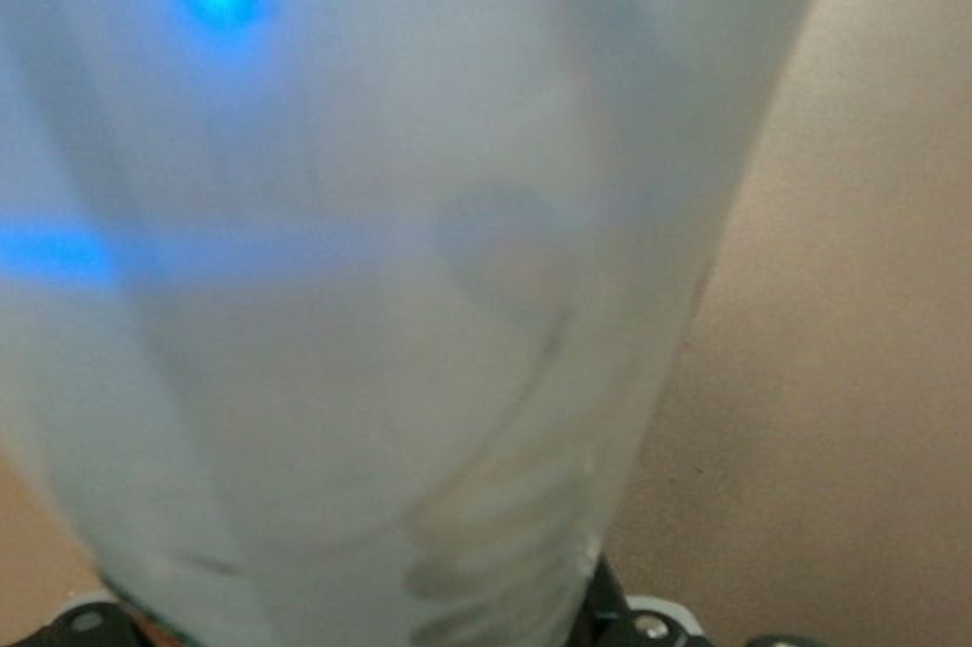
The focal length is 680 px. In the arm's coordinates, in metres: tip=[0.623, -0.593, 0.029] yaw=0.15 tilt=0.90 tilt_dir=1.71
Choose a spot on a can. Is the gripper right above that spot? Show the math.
Can: at (359, 277)
Going straight down, the gripper lands at: (389, 573)
Error right in the picture ≈ -0.009 m
Error up in the picture ≈ 0.066 m
Picture right, in the arm's axes = (cos(yaw), sin(yaw)) = (cos(0.15), sin(0.15)) = (0.989, 0.149)
Picture up, in the arm's axes = (-sin(yaw), cos(yaw)) = (-0.149, 0.989)
Move = error right × picture right + error up × picture up = -0.009 × (0.989, 0.149) + 0.066 × (-0.149, 0.989) = (-0.019, 0.064) m
Goal = tip + move = (0.623, -0.593) + (-0.019, 0.064) = (0.604, -0.529) m
Length of the move = √((-0.019)² + 0.064²) = 0.067 m
Lined up (within 0.02 m)? 0.067 ≥ 0.02, so no
